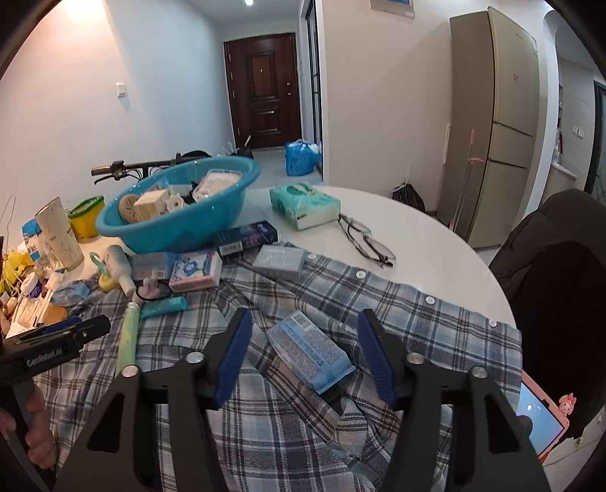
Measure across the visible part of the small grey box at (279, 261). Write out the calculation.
Real size ≈ 6.3 cm
Opposite edges: (256, 258), (302, 265)
Size in pixels = √((302 − 256)² + (265 − 258)²) = 47 px
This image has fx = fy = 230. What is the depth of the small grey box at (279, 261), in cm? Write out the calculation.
Depth = focal length × real size ÷ size in pixels = 230 × 6.3 ÷ 47 = 30.8 cm
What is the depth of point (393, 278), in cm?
29.3
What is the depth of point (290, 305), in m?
0.25
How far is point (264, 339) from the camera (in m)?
0.22
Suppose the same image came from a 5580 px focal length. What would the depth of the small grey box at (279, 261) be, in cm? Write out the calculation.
Depth = focal length × real size ÷ size in pixels = 5580 × 6.3 ÷ 47 = 748.0 cm
